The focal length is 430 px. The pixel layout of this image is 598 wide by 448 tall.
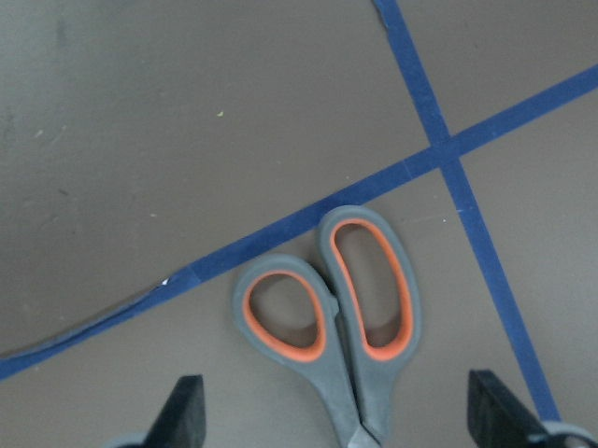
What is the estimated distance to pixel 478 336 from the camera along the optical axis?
20.2 cm

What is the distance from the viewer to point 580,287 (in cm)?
20.6

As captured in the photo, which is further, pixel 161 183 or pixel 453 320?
pixel 453 320

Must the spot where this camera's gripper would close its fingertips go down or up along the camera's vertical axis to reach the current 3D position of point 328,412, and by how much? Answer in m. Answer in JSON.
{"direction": "down", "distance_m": 0.023}

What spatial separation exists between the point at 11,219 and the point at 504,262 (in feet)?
0.693

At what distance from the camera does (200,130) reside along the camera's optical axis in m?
0.177

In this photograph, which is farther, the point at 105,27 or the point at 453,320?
the point at 453,320

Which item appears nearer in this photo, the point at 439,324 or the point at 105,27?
the point at 105,27

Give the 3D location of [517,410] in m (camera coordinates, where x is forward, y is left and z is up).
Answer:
(0.118, -0.059, -0.050)

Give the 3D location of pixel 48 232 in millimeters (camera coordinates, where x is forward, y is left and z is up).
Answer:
(174, 101, -3)

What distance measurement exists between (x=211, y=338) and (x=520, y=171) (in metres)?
0.157

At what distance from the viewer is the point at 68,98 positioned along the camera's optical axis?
170 mm

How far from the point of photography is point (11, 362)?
0.177m

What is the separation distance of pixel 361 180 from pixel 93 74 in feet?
0.380

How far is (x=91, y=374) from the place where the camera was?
18.1cm

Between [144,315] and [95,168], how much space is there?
0.063m

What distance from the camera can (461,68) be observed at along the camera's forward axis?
18.8 cm

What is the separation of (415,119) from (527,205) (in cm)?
6.6

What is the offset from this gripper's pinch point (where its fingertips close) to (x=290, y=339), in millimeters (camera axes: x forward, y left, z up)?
(30, 16, 8)

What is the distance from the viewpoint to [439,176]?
0.192 metres

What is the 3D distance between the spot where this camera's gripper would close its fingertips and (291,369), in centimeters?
3.6

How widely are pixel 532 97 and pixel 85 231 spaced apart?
0.201 m

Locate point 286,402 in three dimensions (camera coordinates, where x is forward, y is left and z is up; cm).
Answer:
(19.3, 0.6, -7.9)

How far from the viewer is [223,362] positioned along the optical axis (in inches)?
7.40

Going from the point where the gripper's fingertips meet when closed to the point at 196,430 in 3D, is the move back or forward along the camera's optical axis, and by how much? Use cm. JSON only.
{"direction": "back", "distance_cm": 2.5}
